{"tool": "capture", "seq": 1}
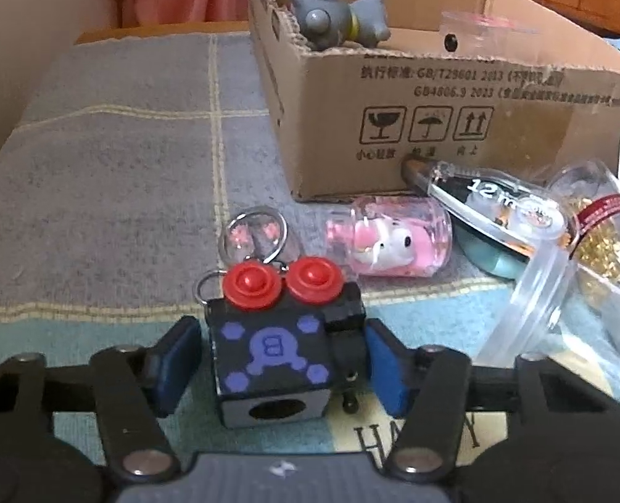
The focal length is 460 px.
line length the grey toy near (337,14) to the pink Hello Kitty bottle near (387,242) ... 0.189 m
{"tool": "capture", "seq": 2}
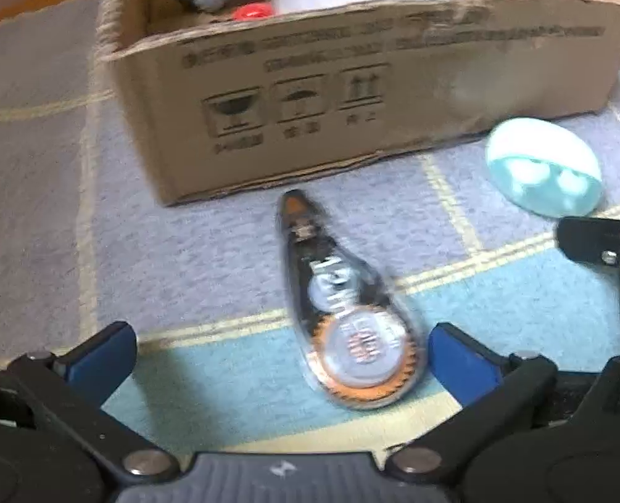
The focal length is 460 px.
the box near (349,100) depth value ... 0.165 m
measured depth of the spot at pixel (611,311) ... 0.162 m
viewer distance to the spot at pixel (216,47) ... 0.128 m
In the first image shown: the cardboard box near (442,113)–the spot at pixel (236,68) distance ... 0.187 m
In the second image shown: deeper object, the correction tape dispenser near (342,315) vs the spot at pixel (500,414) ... the correction tape dispenser near (342,315)
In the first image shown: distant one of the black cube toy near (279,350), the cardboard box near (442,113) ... the cardboard box
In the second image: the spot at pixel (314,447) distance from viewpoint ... 0.138 m
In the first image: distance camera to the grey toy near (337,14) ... 0.282 m
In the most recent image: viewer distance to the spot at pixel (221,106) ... 0.148 m
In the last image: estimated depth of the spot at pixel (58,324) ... 0.155 m
